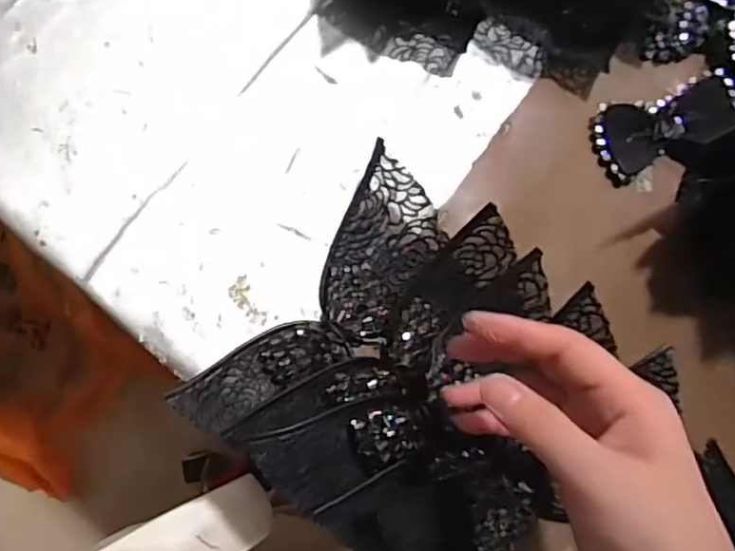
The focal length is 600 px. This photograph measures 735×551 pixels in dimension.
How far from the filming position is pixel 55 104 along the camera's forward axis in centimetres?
37.6

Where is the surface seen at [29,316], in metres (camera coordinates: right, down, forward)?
(-0.538, 0.065, 0.893)

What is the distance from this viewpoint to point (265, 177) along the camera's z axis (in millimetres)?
396

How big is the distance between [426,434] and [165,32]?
0.313 m

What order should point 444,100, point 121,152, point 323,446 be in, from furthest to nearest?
point 444,100 → point 121,152 → point 323,446

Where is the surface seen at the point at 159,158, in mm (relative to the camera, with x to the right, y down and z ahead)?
(-137, -77, 383)

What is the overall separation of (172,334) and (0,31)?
0.232 meters

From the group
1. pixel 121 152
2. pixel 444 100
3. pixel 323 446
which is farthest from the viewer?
pixel 444 100

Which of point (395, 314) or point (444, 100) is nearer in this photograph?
point (395, 314)

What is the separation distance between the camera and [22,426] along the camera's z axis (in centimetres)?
85.1

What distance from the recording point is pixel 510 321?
297 mm

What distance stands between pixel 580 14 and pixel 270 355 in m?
0.325

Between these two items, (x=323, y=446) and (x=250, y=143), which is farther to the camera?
(x=250, y=143)

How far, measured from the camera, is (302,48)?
0.421 m

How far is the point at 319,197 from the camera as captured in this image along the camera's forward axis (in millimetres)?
404

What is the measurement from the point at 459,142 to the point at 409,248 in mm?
89

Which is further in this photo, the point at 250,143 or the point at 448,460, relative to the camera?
the point at 250,143

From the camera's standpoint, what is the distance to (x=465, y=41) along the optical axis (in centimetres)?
44.9

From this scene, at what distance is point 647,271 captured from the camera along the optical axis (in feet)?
1.460

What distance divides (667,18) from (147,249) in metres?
0.396

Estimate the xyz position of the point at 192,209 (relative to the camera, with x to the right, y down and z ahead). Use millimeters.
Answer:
(-114, -43, 382)

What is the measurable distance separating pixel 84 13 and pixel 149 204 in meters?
0.141

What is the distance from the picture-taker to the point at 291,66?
416 millimetres
